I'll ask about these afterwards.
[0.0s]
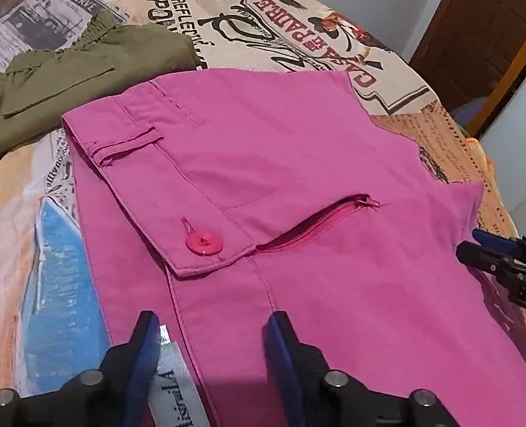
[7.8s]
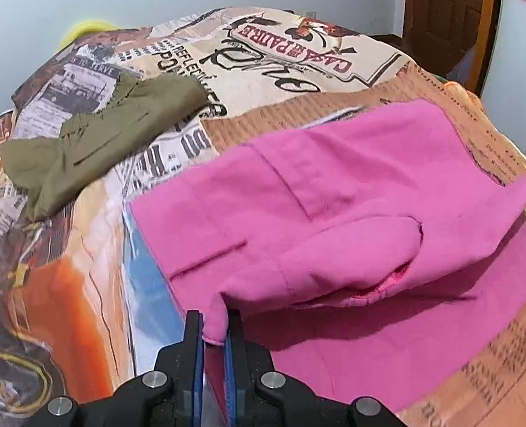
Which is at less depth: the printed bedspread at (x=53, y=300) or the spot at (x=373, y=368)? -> the spot at (x=373, y=368)
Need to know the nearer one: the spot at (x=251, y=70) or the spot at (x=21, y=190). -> the spot at (x=21, y=190)
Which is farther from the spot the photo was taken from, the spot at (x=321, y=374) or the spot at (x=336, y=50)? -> the spot at (x=336, y=50)
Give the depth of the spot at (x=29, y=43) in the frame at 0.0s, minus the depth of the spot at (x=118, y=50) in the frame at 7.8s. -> -8.7 inches
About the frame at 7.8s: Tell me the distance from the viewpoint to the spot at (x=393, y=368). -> 5.0 inches
